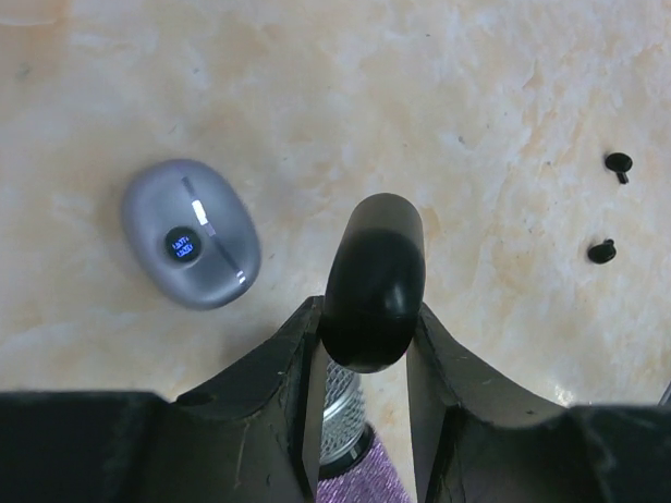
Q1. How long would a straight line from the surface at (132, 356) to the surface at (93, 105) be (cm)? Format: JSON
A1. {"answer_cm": 11}

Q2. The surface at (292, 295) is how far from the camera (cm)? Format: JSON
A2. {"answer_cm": 24}

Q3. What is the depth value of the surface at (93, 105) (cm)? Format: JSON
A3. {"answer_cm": 20}

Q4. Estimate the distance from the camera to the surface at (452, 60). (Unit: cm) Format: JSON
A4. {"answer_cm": 28}

